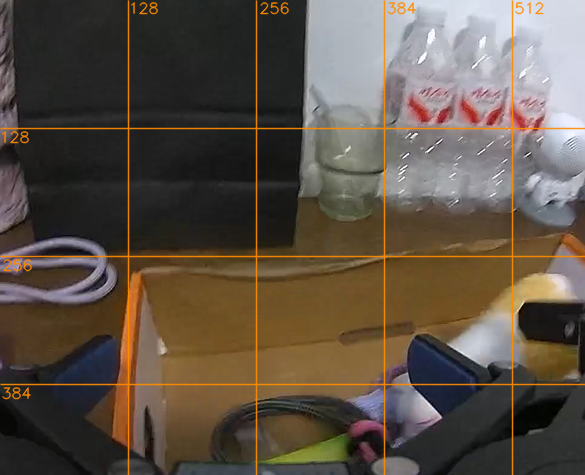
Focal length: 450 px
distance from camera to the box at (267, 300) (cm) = 28.8
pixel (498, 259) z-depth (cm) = 32.0
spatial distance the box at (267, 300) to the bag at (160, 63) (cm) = 20.9
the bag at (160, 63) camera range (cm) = 33.8
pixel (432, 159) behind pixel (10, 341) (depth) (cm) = 19.1
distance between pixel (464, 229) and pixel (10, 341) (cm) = 46.0
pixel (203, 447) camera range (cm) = 23.6
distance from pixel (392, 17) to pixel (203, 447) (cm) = 44.2
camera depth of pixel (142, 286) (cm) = 25.2
